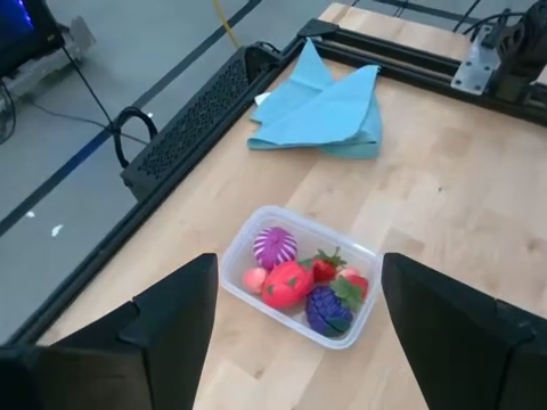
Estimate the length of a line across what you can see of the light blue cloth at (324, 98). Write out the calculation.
Physical span ≈ 17.8 cm
Endpoints: (271, 93), (377, 103)
Apparent span = √((377 - 271)² + (103 - 93)²) = 106 px
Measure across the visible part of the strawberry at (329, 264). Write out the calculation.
Physical span ≈ 4.1 cm
Endpoints: (313, 266), (346, 262)
Apparent span = √((346 - 313)² + (266 - 262)²) = 33 px
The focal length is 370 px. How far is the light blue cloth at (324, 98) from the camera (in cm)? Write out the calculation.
Depth = focal length × physical span / apparent span = 370 × 17.8 / 106 = 62.1 cm
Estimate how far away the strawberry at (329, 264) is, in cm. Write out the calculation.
Depth = focal length × physical span / apparent span = 370 × 4.1 / 33 = 46.0 cm
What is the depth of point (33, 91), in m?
2.16
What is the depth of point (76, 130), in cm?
194.6
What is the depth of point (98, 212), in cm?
163.5
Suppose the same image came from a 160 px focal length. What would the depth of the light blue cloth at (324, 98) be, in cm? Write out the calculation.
Depth = focal length × physical span / apparent span = 160 × 17.8 / 106 = 26.9 cm
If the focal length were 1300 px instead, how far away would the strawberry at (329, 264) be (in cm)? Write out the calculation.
Depth = focal length × physical span / apparent span = 1300 × 4.1 / 33 = 161.5 cm
